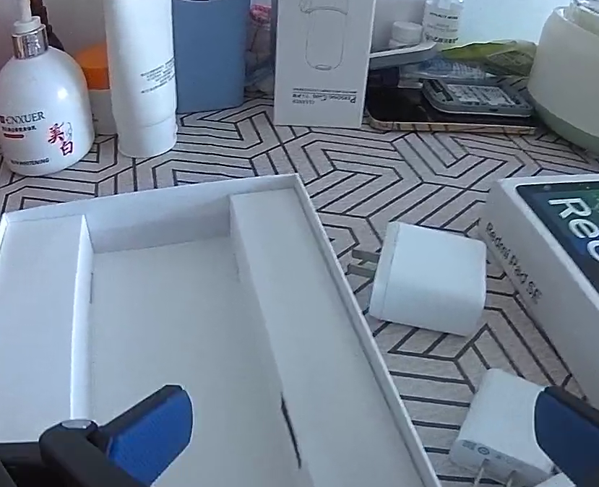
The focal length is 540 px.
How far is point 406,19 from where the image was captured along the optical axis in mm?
495

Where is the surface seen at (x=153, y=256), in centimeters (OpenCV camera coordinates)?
(-8.2, 0.7, 29.6)

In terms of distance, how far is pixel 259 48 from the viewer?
434mm

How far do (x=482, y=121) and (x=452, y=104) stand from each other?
0.099 ft

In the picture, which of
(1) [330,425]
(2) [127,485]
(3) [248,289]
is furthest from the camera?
(3) [248,289]

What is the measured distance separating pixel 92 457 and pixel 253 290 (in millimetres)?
162

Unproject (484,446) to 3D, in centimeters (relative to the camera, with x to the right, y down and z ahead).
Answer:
(7.1, 8.0, 19.1)

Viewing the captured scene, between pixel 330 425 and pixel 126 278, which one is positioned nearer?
pixel 330 425

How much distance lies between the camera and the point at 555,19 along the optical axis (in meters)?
0.408

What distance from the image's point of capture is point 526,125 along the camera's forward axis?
1.451 feet

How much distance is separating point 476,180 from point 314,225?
164 mm

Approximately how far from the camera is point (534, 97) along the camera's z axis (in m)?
0.440

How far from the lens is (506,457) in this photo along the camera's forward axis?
187mm

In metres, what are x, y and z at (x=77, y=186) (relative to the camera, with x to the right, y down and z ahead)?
(-0.157, -0.041, 0.356)

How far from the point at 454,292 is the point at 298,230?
8.3 centimetres

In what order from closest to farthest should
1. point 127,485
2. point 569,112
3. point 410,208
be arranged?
point 127,485 → point 410,208 → point 569,112

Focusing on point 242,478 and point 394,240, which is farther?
point 394,240

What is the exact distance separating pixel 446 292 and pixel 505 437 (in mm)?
78

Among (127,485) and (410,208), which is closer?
(127,485)

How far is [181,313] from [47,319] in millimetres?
70

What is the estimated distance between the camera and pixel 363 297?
11.13 inches

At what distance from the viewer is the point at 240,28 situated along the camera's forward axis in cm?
40.4

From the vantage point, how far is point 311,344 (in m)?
0.218
